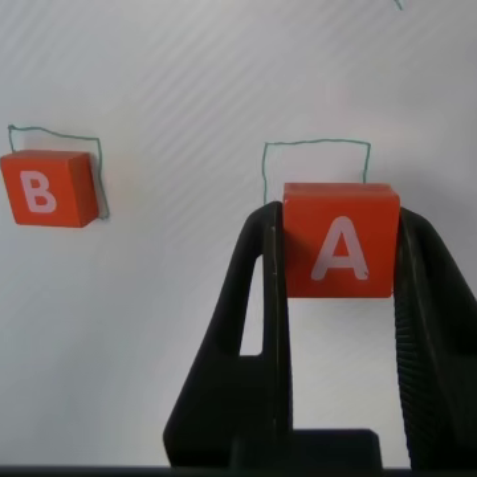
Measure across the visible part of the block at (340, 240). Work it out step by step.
Real size ≈ 2.9 cm
Edges: (285, 240), (395, 240)
Size in pixels = 395 − 285 = 110 px
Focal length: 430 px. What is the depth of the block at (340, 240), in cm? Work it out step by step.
Distance from the camera = focal length × real size / size in pixels = 430 × 2.9 / 110 = 11.3 cm
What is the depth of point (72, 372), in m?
0.229
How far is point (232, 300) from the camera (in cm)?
9.2
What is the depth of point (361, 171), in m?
0.173
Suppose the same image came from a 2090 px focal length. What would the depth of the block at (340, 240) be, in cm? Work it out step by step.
Distance from the camera = focal length × real size / size in pixels = 2090 × 2.9 / 110 = 55.1 cm
